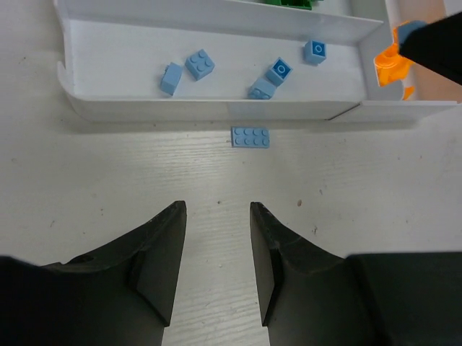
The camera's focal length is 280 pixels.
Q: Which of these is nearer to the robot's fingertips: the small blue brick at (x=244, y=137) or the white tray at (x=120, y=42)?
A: The small blue brick
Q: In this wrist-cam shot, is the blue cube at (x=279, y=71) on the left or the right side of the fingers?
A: Right
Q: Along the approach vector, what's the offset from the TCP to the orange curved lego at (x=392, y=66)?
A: ~17.6cm
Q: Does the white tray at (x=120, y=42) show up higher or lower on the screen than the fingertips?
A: Higher
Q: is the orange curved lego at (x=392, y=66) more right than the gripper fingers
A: Yes
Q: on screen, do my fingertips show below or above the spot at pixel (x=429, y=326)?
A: Above
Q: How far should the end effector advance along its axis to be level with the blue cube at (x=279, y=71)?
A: ~12.9cm
